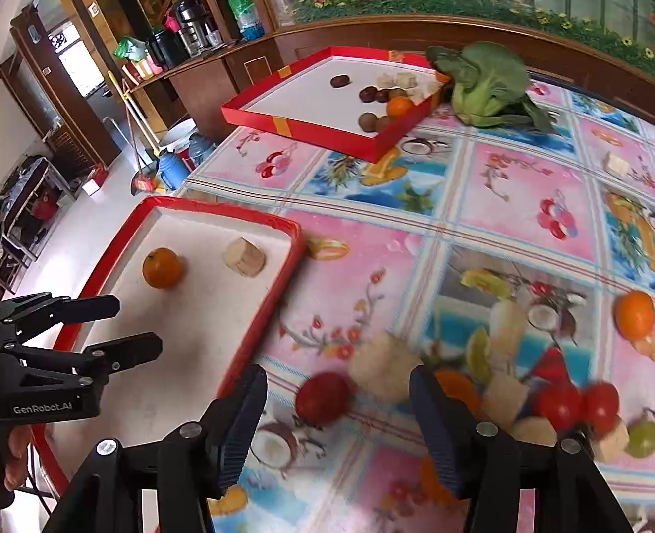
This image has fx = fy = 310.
Input: Next, the distance between the spot at column 148, row 61 and the spot at column 532, row 404. Use mm. Format: JSON
Output: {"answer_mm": 1924}
Input: Next, the distance between the spot at column 528, row 191 and the spot at column 556, row 387. Use mm. Format: JSON
Output: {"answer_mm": 183}
Input: Next, the distance between the spot at column 114, row 176 and the spot at column 470, row 309. Use mm. Format: JSON
Output: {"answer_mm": 3353}
Input: Give me the depth of the spot at column 532, row 404. Use mm. Format: JSON
Output: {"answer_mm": 126}
Input: is the spot at column 114, row 176 behind the spot at column 148, row 61 depth-wise
Format: JSON
Output: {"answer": true}
Input: how far away is the spot at column 528, row 191 from the camera in this shot
Use mm. Format: JSON
Output: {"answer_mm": 230}
Input: whether the spot at column 470, row 309 is farther from the viewer than the spot at column 439, row 126
Format: JSON
Output: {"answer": false}
